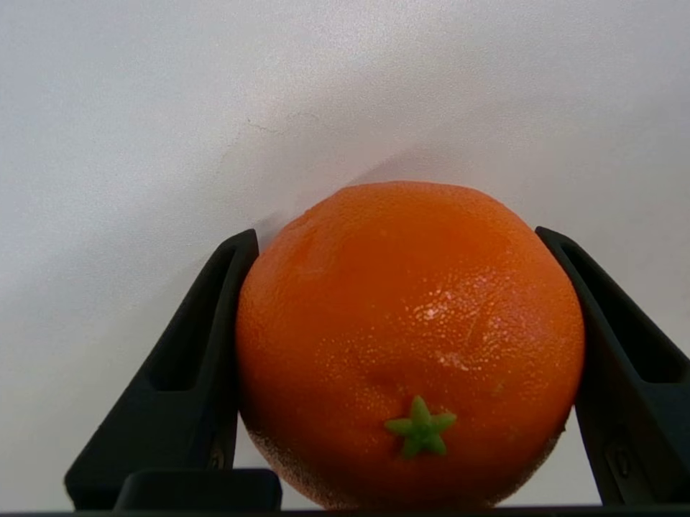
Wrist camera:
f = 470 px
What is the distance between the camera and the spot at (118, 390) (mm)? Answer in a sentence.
From where the picture was taken, the spot at (118, 390) is about 147 mm away.
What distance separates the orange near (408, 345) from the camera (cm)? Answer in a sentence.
Relative to the camera, the orange near (408, 345) sits at a depth of 7.0 cm.
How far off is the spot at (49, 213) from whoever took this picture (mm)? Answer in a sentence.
From where the picture was taken, the spot at (49, 213) is about 132 mm away.
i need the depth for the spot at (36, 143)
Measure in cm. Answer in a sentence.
The z-distance from the camera to the spot at (36, 143) is 12.7 cm.
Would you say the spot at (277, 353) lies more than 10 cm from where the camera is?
no
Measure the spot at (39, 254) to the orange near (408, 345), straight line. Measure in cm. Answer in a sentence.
From the spot at (39, 254) to the orange near (408, 345) it is 11.7 cm.
